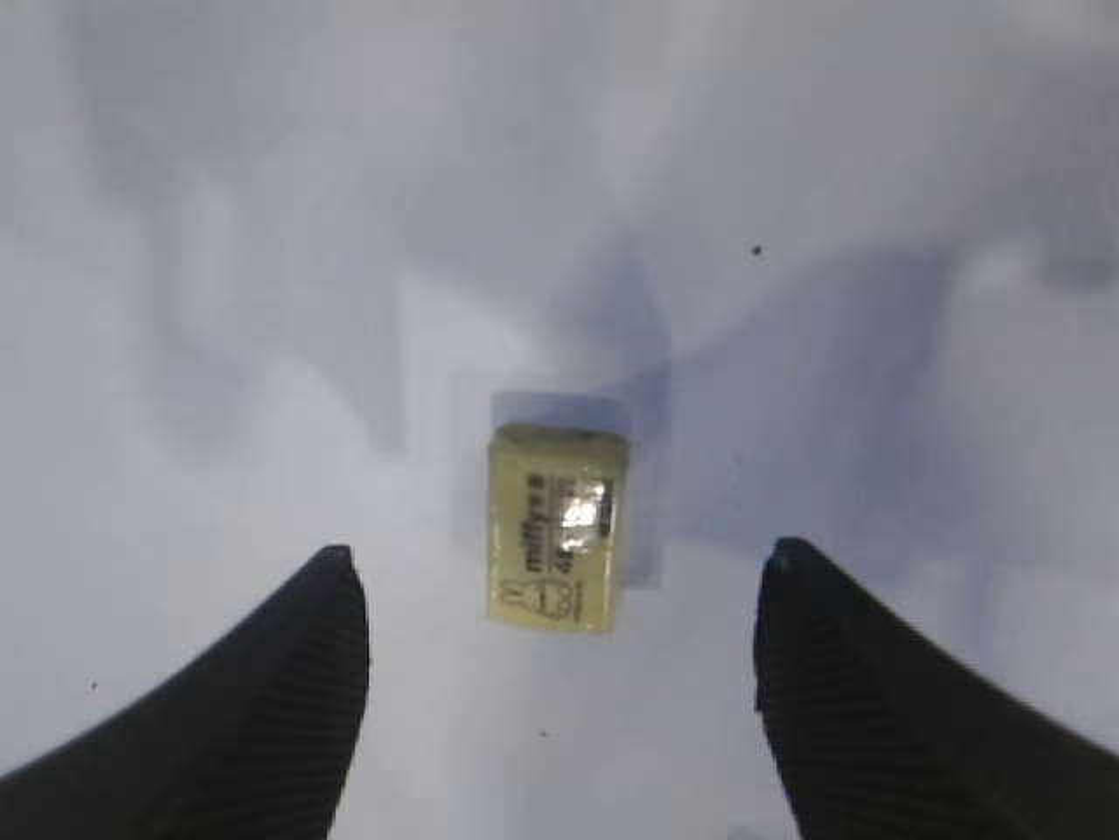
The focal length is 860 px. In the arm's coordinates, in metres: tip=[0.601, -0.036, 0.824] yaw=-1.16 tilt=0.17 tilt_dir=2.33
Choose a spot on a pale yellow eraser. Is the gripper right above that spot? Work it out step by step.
Pale yellow eraser: at (556, 480)
Where the gripper would land: (567, 506)
Offset right in the image ≈ -0.002 m
Offset up in the image ≈ 0.004 m
Image right, in the arm's axes = (cos(yaw), sin(yaw)) = (cos(-1.16), sin(-1.16)) = (0.399, -0.917)
Image up, in the arm's axes = (-sin(yaw), cos(yaw)) = (0.917, 0.399)
Move = offset right × image right + offset up × image up = -0.002 × (0.399, -0.917) + 0.004 × (0.917, 0.399) = (0.003, 0.003) m
New position = tip + move = (0.601, -0.036) + (0.003, 0.003) = (0.604, -0.033) m
Length of the move = √(0.003² + 0.003²) = 0.004 m
Lined up (within 0.02 m)? 0.004 < 0.02, so yes
